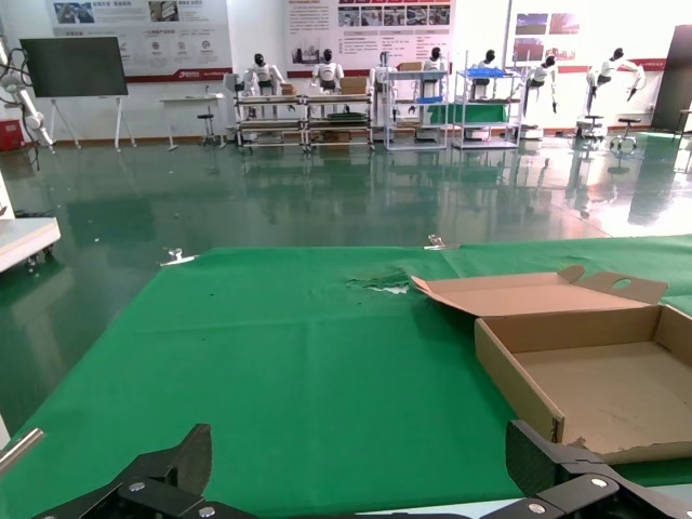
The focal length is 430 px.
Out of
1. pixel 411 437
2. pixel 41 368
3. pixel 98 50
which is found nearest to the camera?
pixel 411 437

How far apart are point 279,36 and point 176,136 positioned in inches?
73.49

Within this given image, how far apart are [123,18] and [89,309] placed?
4.579 metres

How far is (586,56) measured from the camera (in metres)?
5.360

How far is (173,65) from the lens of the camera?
5305mm

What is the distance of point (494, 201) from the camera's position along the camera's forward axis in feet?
11.088

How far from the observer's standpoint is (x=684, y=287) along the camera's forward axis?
0.692 m

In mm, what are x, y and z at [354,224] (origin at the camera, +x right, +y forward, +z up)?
(78, 2992, 232)

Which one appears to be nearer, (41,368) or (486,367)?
(486,367)

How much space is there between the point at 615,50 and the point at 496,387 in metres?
6.388

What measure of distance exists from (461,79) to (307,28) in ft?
6.738

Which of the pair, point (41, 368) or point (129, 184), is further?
point (129, 184)

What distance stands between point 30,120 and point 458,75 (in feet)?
16.182

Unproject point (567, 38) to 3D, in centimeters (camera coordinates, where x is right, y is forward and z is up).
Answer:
(282.9, 529.7, 276.6)

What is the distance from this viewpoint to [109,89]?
505.4 centimetres

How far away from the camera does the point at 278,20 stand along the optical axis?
17.516 ft

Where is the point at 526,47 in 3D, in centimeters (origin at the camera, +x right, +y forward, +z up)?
(233.1, 535.5, 268.1)

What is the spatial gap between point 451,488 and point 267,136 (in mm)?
5486

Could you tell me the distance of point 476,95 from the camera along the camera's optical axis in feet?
16.528

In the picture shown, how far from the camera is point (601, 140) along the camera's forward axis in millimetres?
5399

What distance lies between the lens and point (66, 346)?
178.2cm

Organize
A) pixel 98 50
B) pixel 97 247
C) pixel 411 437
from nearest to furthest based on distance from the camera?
pixel 411 437 → pixel 97 247 → pixel 98 50
